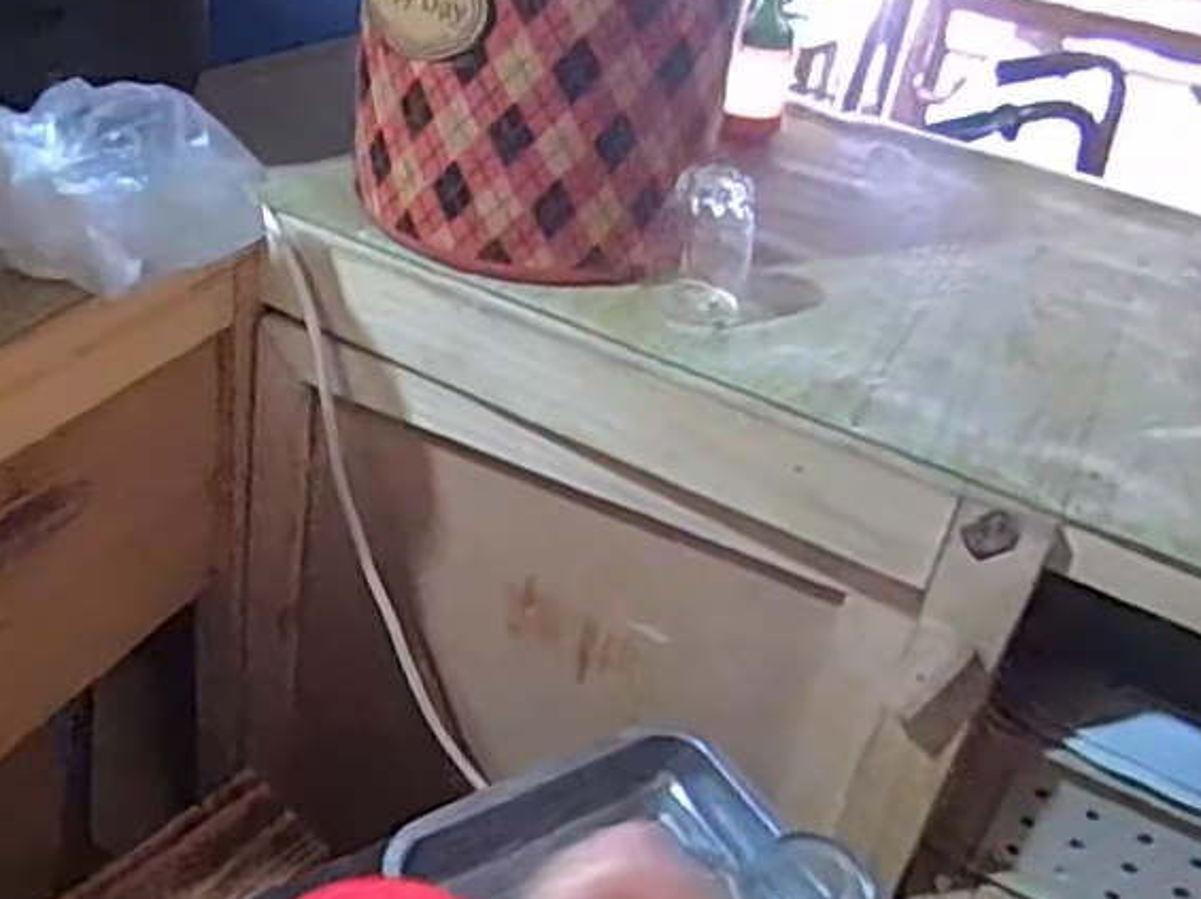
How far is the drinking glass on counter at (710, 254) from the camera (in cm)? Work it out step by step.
Edges: (720, 162), (703, 326)
True size ≈ 11.3 cm
Size in pixels = √((720 - 703)² + (326 - 162)²) = 165 px
Focal length ≈ 1240 px
Distance = focal length · true size / size in pixels = 1240 · 11.3 / 165 = 84.9 cm
